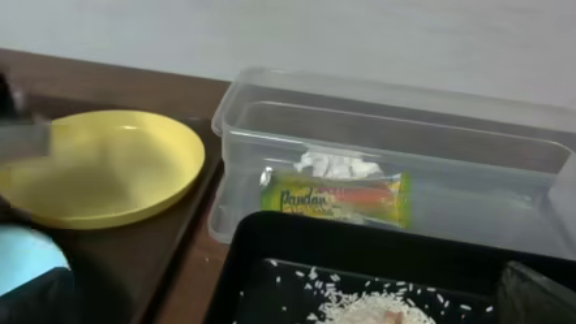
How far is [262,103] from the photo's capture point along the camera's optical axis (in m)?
0.392

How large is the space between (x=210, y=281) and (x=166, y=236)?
0.058m

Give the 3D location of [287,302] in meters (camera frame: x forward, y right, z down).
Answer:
(0.293, -0.001, 0.096)

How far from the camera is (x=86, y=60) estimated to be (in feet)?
2.093

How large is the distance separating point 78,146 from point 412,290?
34.1 centimetres

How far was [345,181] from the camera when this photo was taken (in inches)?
14.44

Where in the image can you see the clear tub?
(437,164)

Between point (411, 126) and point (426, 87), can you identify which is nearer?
point (411, 126)

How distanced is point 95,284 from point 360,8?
17.19 inches

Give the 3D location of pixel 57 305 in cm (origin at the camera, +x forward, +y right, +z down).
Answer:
(8.7, -4.8, 3.0)

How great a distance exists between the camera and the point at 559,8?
19.75 inches

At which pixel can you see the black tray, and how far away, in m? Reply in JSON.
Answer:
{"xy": [254, 256], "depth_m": 0.318}

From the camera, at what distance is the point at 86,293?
0.283m

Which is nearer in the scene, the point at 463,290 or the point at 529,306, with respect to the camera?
the point at 529,306

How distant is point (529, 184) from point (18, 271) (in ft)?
1.384

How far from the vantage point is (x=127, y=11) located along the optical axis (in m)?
0.588

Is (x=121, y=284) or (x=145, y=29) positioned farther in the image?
(x=145, y=29)

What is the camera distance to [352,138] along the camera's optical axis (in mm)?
410

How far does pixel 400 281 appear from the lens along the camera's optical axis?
31.4 centimetres
